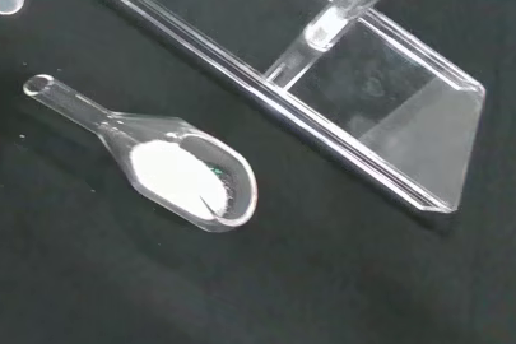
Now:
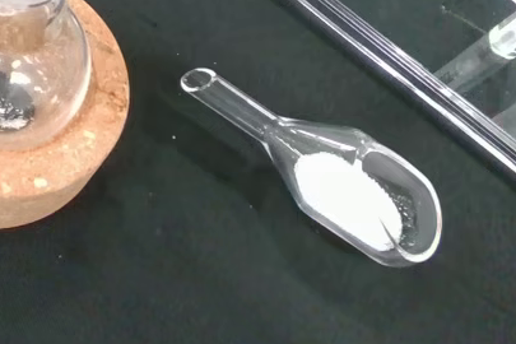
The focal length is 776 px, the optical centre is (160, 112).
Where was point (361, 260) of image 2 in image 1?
[191, 229]
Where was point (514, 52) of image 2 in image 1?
[327, 45]
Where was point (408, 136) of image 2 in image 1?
[234, 123]
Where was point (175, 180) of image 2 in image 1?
[23, 172]
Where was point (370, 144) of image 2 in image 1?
[187, 130]
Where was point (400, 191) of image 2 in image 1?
[222, 169]
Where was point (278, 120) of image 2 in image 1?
[108, 114]
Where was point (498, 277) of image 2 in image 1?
[313, 235]
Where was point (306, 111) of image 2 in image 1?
[140, 106]
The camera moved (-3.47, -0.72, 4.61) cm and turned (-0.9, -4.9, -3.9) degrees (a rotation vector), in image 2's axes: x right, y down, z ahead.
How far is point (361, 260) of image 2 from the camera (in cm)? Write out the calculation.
Match in image 1: (191, 229)
Lens distortion: small
With the camera's turn undone = (191, 229) rotated by (0.9, 4.9, 3.9) degrees = (250, 221)
Disparity in x = 250 - 361 = -111 px
Pixels from centre = 250 - 160 = 90 px
Depth = (focal length * move right - pixels from centre * move ahead) / disparity = (776 * (-3.47) - 90 * 4.61) / (-111) = (-2692.72 - 414.9) / (-111) = -3107.62 / (-111) = 28.0 cm
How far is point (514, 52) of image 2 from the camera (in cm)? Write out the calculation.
Match in image 1: (327, 45)
Lens distortion: small
With the camera's turn undone = (327, 45) rotated by (0.9, 4.9, 3.9) degrees = (403, 45)
Disparity in x = 403 - 514 = -111 px
Pixels from centre = 403 - 160 = 243 px
Depth = (focal length * move right - pixels from centre * move ahead) / disparity = (776 * (-3.47) - 243 * 4.61) / (-111) = (-2692.72 - 1120.23) / (-111) = -3812.95 / (-111) = 34.4 cm
